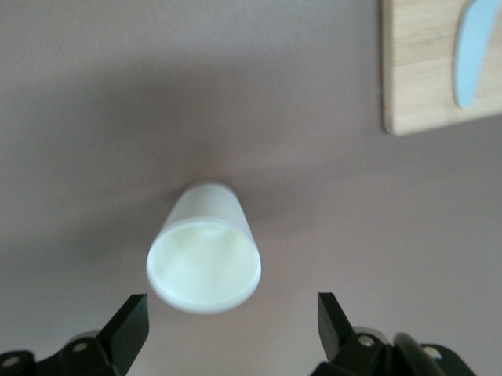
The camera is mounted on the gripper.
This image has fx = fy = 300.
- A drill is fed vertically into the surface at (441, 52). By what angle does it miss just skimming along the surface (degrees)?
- 87 degrees
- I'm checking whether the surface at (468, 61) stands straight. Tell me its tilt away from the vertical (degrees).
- 88 degrees
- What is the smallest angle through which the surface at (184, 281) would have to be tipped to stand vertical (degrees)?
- 14 degrees
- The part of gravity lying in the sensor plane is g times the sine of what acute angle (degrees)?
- 26 degrees
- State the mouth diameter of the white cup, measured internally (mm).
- 73 millimetres
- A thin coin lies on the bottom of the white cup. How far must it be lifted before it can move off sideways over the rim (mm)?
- 70 millimetres
